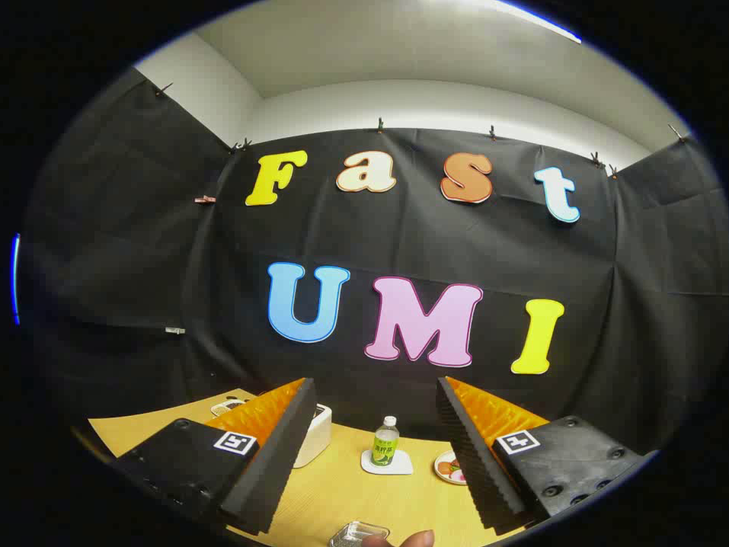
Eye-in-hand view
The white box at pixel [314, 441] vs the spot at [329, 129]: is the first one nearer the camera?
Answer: yep
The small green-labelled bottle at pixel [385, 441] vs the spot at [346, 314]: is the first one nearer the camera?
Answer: yep
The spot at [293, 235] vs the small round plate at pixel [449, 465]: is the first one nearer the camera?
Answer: nope
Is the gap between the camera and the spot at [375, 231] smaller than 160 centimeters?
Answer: yep
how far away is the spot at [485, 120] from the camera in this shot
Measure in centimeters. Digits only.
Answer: 83.7
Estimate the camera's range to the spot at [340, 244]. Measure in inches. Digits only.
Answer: 35.5
